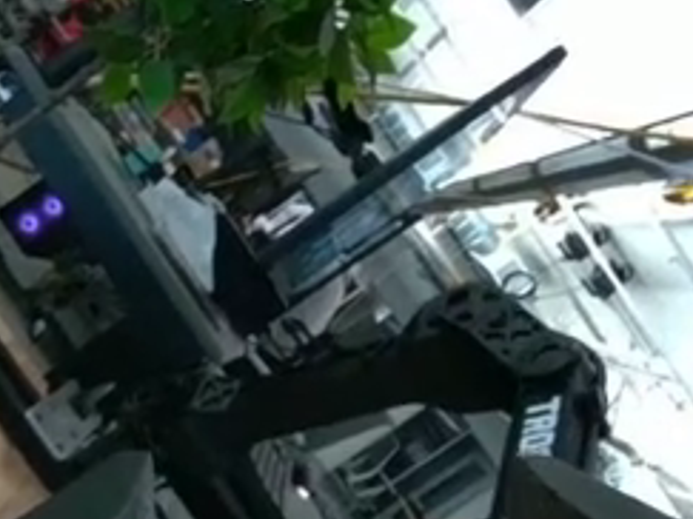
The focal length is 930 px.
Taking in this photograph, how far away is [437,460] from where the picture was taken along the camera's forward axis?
4233 millimetres

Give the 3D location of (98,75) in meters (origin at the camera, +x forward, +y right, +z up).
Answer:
(0.752, -0.204, 0.150)

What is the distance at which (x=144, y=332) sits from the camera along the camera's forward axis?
3.476ft

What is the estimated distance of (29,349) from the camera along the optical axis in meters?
0.873

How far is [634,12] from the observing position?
411.1 centimetres

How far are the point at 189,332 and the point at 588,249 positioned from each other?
4101mm

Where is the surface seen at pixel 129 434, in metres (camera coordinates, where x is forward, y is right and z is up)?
(0.758, -0.184, -0.148)

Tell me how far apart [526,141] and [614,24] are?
608 millimetres

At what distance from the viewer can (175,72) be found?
0.683 metres

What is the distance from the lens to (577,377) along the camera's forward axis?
52.0 cm

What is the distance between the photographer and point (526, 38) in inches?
185.51

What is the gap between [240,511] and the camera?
42.52 inches

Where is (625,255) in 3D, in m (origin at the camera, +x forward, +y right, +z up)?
(4.869, 1.401, 0.011)

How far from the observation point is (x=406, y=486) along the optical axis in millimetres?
4213
